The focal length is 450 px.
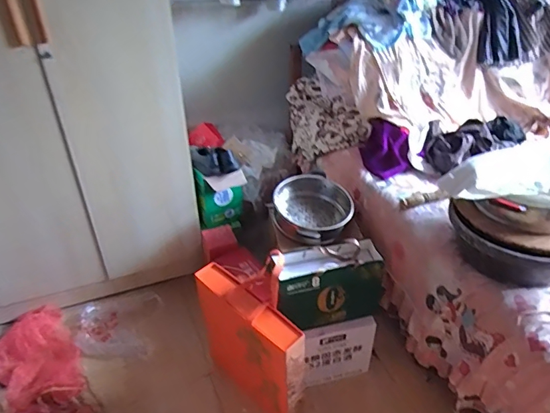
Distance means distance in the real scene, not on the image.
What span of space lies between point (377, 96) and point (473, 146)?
47.9 centimetres

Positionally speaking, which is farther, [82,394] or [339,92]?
[339,92]

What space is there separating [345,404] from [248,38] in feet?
5.85

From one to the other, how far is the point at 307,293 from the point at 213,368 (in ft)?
1.70

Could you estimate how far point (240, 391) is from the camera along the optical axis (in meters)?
1.56

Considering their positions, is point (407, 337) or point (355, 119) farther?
point (355, 119)

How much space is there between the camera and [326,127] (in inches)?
85.40

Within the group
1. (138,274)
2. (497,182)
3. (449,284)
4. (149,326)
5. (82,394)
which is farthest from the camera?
(138,274)

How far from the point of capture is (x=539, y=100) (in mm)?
2216

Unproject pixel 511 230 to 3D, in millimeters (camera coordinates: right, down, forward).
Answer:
(682, 69, 1240)

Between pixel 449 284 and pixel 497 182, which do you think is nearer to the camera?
pixel 497 182

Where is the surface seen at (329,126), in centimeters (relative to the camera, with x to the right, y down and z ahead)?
(26.6, -38.8, 216.7)

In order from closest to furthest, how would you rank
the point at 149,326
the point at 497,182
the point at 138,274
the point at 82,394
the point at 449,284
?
the point at 497,182
the point at 449,284
the point at 82,394
the point at 149,326
the point at 138,274

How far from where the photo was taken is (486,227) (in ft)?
4.21

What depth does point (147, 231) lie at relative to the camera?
2.02m

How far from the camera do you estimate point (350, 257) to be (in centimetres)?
150.7

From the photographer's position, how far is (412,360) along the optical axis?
1723mm

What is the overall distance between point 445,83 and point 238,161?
1.06 metres

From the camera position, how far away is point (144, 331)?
6.082 ft

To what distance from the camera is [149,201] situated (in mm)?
1960

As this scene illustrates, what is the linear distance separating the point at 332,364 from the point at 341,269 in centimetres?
44.0

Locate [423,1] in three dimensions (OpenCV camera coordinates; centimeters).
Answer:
(70.2, -96.6, 206.8)

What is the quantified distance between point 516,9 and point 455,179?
3.956 ft
